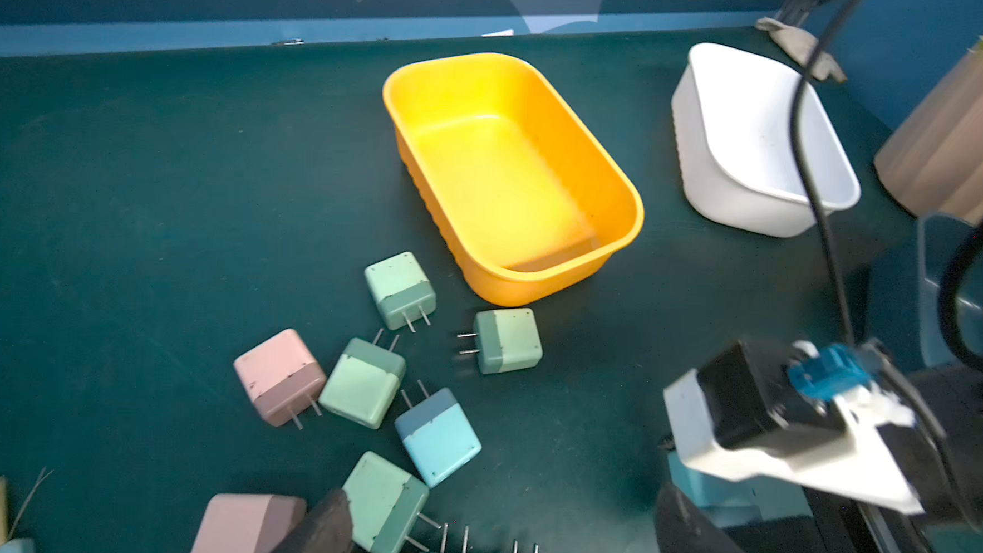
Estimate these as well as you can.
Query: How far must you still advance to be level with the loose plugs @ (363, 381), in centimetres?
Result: About 12.4 centimetres.
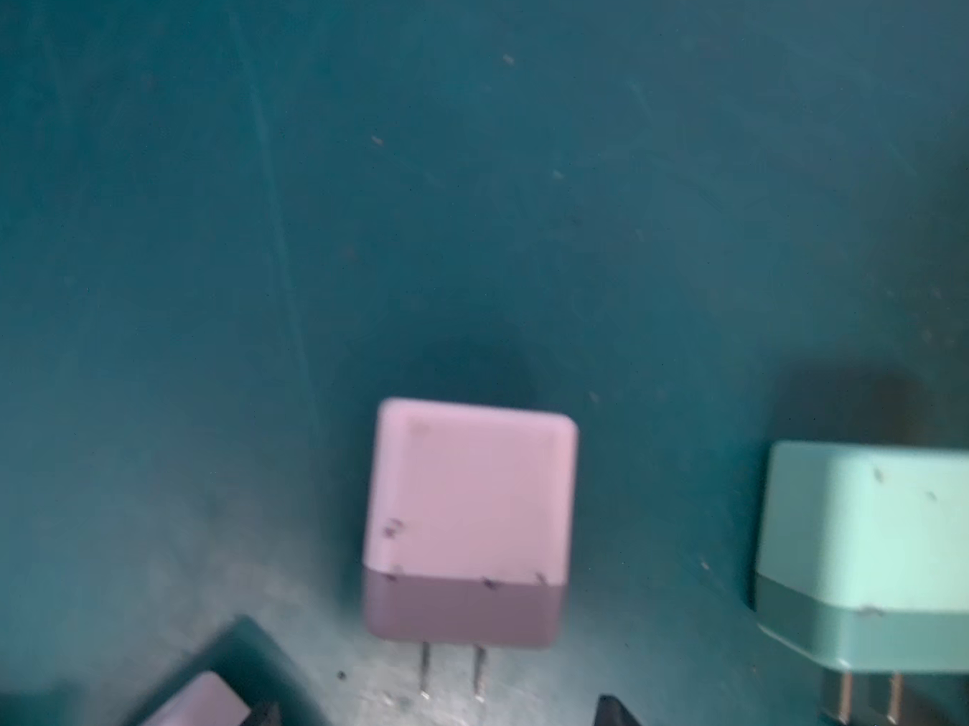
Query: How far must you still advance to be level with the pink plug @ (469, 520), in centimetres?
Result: About 1.5 centimetres.
